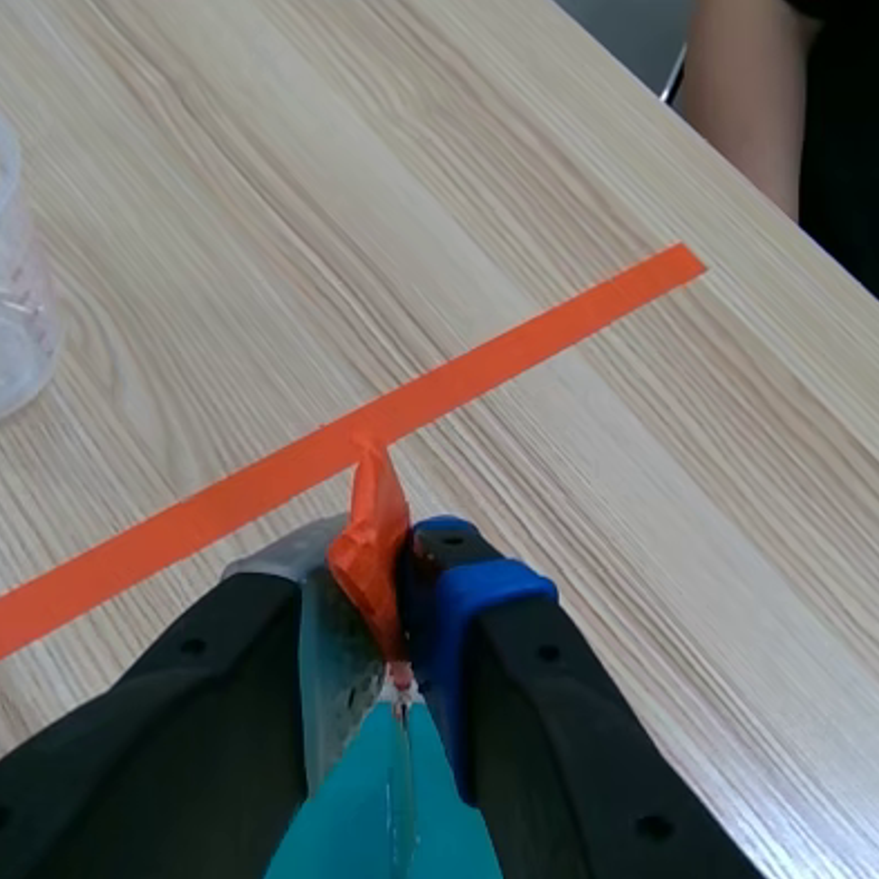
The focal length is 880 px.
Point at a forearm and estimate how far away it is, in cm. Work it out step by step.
Position in the image: (743, 88)
Opposite edges: (680, 97), (804, 110)
Size in pixels = √((804 - 680)² + (110 - 97)²) = 125 px
Real size ≈ 8.1 cm
Depth = focal length × real size / size in pixels = 880 × 8.1 / 125 = 57.0 cm
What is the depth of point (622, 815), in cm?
6.7
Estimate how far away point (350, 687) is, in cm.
12.3
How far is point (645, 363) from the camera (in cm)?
37.9
